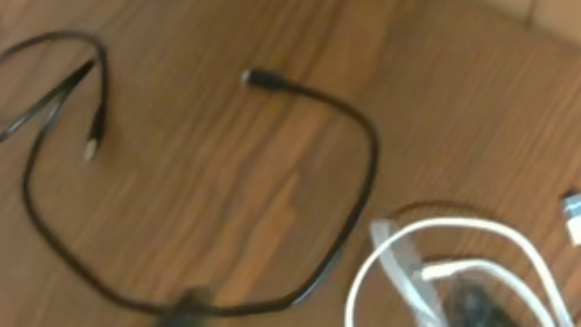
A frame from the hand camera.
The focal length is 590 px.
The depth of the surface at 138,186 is 40.6 cm.
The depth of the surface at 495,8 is 36.8 cm.
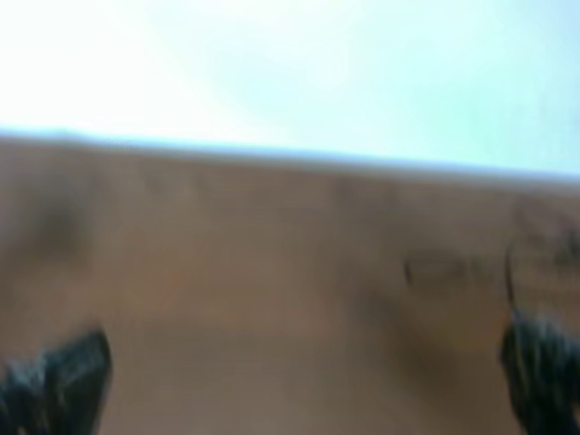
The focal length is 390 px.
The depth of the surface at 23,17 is 62.6 cm.
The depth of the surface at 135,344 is 50.6 cm.
